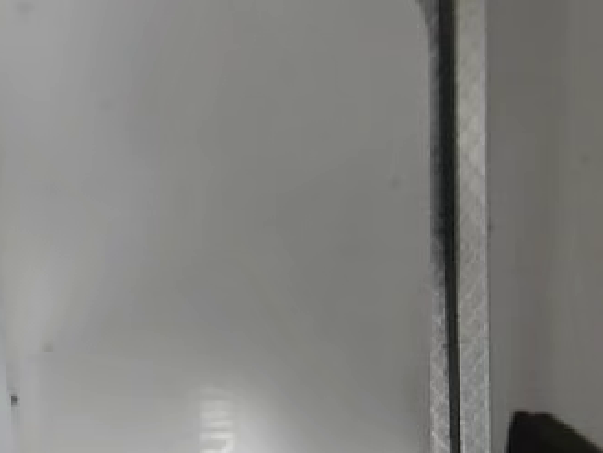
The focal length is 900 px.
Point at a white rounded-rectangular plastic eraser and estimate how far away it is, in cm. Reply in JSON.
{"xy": [206, 343], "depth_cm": 13.7}
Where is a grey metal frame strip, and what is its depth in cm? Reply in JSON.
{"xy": [447, 251], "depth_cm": 16.1}
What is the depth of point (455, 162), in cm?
15.5
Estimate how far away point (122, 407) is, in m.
0.140
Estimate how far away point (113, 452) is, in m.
0.143
